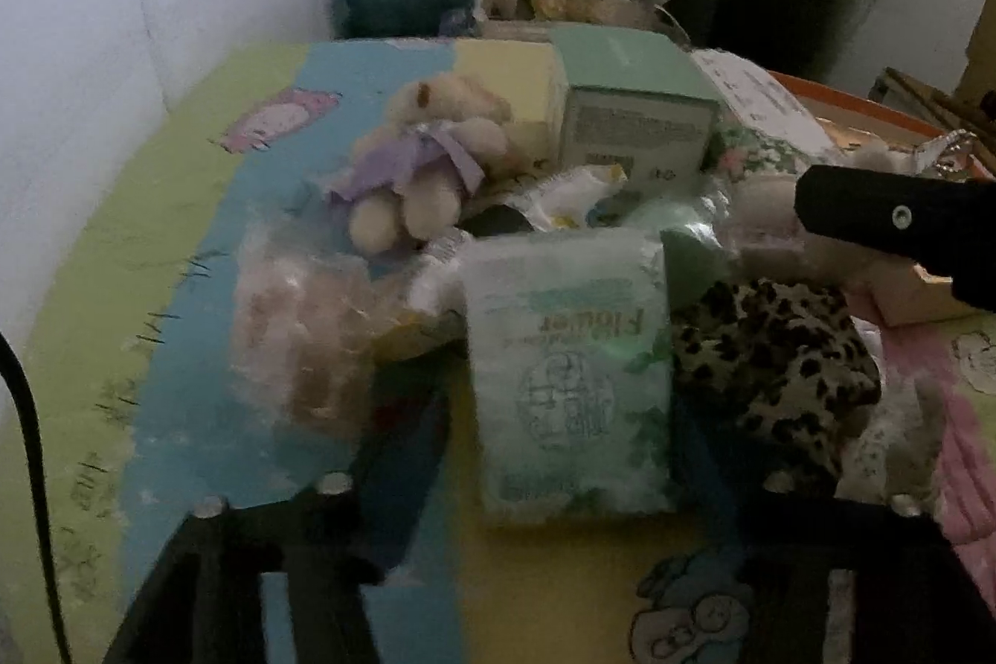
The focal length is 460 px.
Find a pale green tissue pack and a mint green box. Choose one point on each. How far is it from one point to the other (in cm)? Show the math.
Pale green tissue pack: at (569, 319), depth ≈ 11.2 cm
Mint green box: at (631, 101), depth ≈ 16.8 cm
Difference in the image plane ≈ 8.2 cm
Depth difference = 16.8 - 11.2 = 5.6 cm
Straight-line distance = √(difference in the image plane² + depth difference²) = √(8.2² + 5.6²) = 9.9 cm
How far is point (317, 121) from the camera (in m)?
0.243
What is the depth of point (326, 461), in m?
0.122
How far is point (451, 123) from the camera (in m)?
0.168
